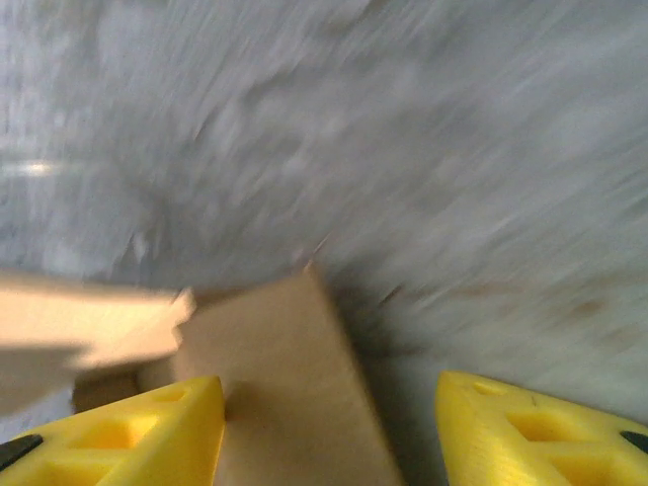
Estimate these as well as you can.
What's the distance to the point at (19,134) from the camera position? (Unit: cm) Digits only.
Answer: 49.6
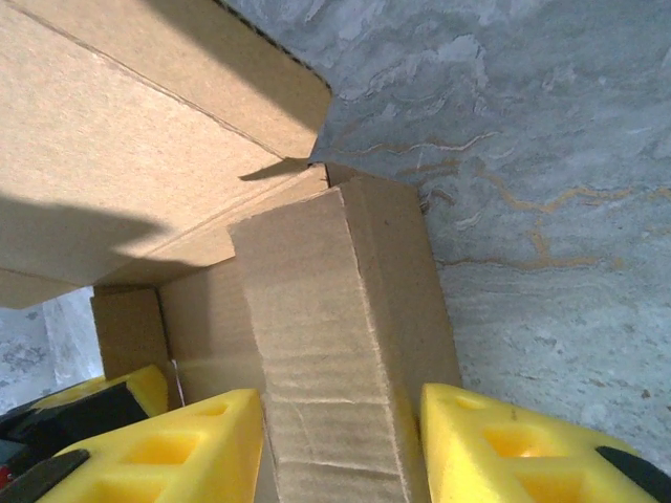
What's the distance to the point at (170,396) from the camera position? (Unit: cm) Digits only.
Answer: 24.1
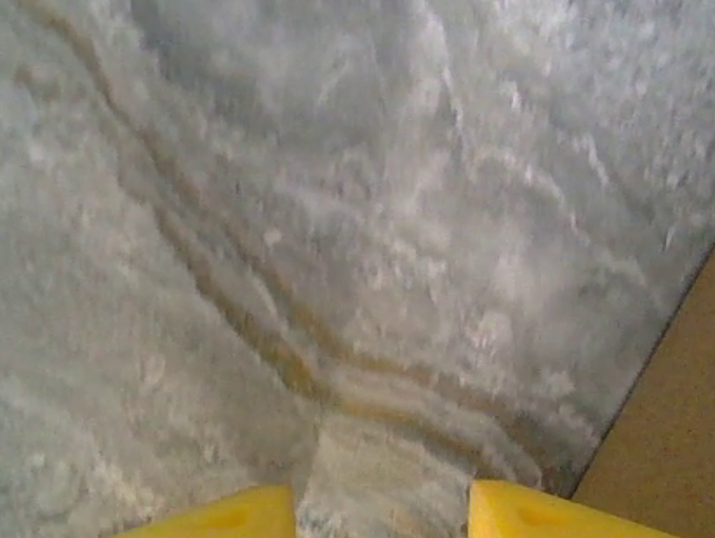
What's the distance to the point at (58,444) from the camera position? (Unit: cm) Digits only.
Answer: 8.4
